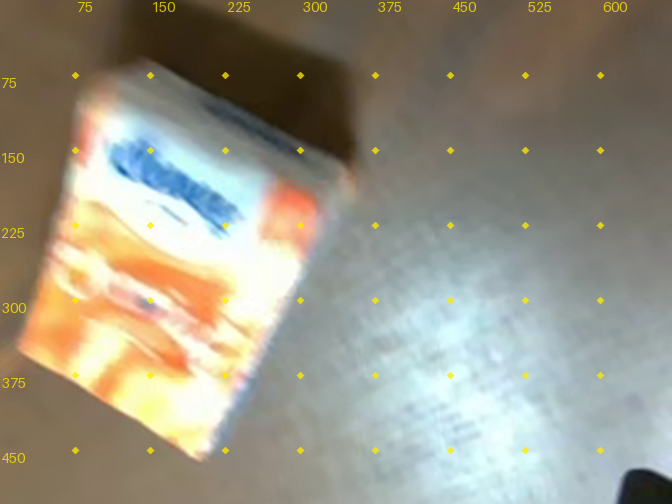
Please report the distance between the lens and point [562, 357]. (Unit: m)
Somewhere near 0.187m.
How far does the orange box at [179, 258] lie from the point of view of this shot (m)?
0.163m or so.
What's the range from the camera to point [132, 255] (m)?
Depth: 0.166m.
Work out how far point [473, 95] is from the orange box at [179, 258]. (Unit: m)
Just about 0.067m.
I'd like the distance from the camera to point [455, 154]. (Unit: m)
Point [455, 154] sits about 0.173m away.
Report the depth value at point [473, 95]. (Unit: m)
Roughly 0.167m from the viewpoint.
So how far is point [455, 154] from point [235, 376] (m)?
Somewhere around 0.066m.
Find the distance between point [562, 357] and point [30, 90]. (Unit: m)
roughly 0.138m
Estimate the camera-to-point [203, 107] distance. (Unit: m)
Maybe 0.165m.
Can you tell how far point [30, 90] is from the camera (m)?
0.187m from the camera.
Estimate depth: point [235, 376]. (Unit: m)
0.174m, roughly.
